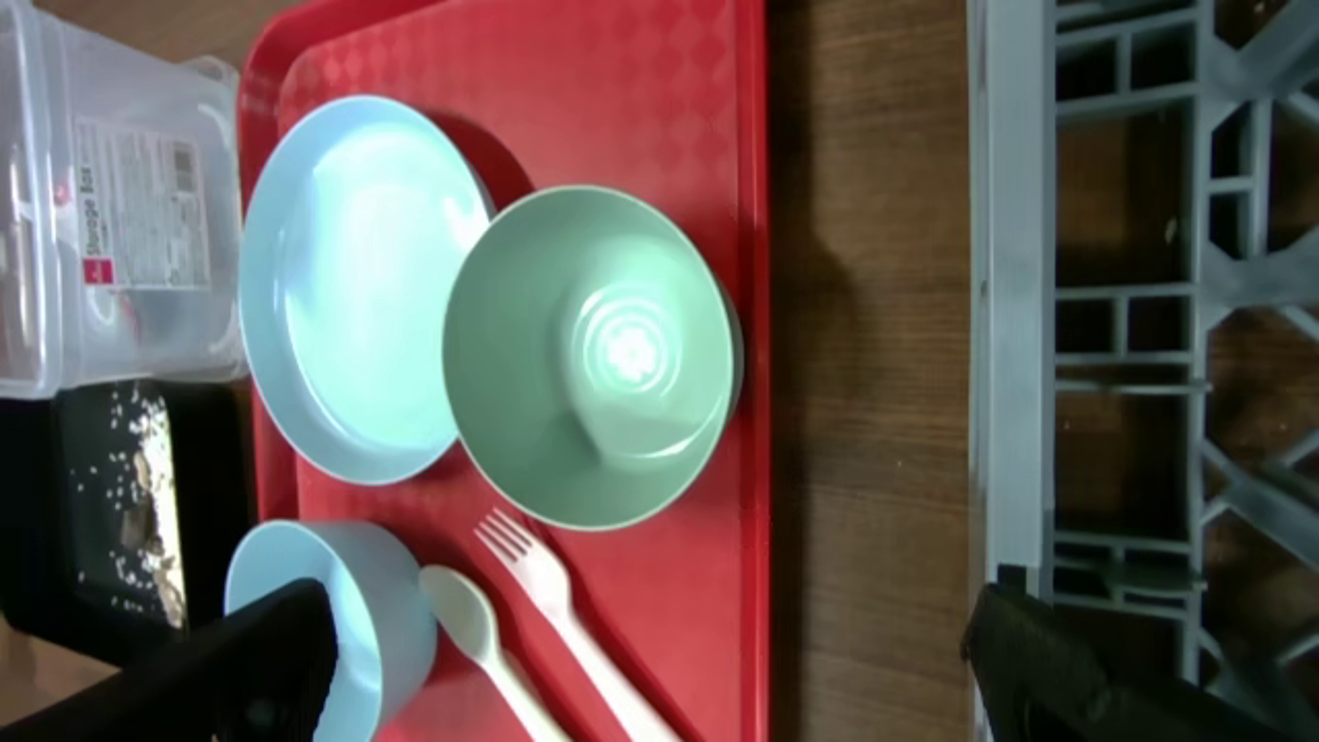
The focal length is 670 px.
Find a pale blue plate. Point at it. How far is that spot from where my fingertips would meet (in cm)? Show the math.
Where the fingertips would meet: pixel (651, 615), depth ~ 9.5 cm
Pale blue plate: pixel (367, 213), depth ~ 33.8 cm
Ahead = object depth - fingertip depth = 33.8 - 9.5 = 24.3 cm
Right of the fingertips ~ -14.4 cm
Down from the fingertips ~ -11.4 cm
Total distance = sqrt(ahead**2 + right**2 + down**2) = sqrt(24.3**2 + (-14.4)**2 + (-11.4)**2) = 30.5 cm
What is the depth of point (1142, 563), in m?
0.187
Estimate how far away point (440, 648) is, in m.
0.337
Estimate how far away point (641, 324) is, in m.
0.269
